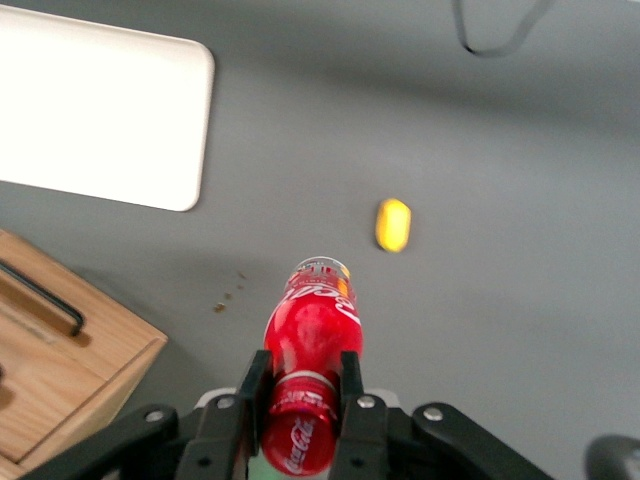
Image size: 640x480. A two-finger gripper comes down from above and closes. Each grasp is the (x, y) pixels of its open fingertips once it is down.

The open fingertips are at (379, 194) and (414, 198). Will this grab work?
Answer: No

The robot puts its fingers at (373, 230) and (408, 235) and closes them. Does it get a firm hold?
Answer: Yes

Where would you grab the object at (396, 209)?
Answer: [[372, 224], [411, 225]]

